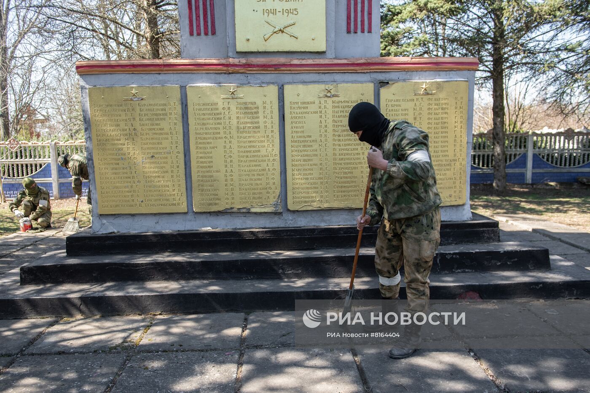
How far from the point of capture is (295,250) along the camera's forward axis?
5012mm

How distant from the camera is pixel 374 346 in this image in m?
3.43

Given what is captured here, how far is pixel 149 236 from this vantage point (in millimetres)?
5008

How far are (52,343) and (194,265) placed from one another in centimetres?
147

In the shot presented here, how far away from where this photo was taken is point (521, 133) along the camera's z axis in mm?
14211

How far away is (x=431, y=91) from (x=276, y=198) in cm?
216

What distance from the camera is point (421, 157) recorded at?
2.98 metres

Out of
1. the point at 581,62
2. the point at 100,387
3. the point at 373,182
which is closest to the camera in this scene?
the point at 100,387

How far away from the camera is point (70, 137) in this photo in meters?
22.1

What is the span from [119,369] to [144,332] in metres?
0.63

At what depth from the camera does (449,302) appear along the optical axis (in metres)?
4.26

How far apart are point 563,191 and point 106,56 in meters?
15.4

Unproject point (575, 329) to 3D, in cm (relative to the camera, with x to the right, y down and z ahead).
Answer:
(230, 109, 362)

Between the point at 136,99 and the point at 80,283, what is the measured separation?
2087mm

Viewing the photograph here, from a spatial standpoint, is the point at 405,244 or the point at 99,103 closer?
the point at 405,244

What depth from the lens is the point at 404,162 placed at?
297 centimetres

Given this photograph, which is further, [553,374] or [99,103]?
[99,103]

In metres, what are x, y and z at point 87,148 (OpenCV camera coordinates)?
(-2.35, -0.54, 5.01)

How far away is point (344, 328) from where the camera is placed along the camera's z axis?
147 inches

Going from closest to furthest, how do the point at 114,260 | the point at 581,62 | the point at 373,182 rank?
the point at 373,182 → the point at 114,260 → the point at 581,62

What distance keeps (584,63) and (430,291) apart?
9.21m

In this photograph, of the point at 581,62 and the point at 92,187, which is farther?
the point at 581,62

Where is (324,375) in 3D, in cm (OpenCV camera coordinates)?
(20, 123, 302)
